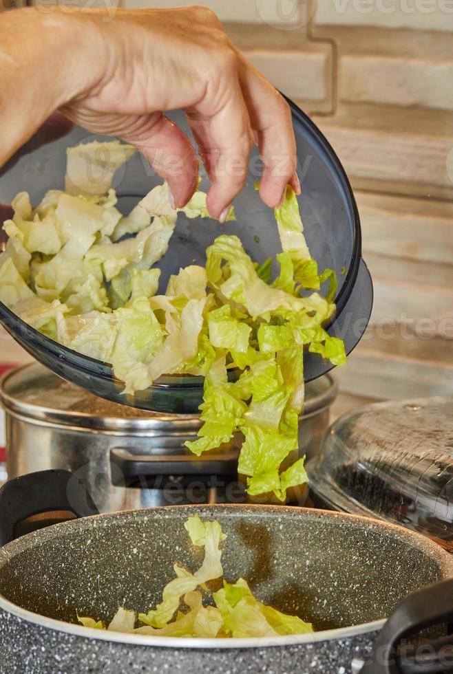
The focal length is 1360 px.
distance from camera to the lettuce leaf near (x=189, y=580)?
(A) 70.1 centimetres (B) 114.6 centimetres
(A)
